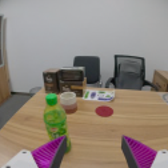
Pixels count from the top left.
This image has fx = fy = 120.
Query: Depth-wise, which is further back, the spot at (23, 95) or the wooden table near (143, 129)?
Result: spot at (23, 95)
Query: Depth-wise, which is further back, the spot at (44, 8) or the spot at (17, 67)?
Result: spot at (17, 67)
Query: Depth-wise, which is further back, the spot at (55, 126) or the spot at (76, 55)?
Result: spot at (76, 55)
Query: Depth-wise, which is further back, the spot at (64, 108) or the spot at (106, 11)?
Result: spot at (106, 11)
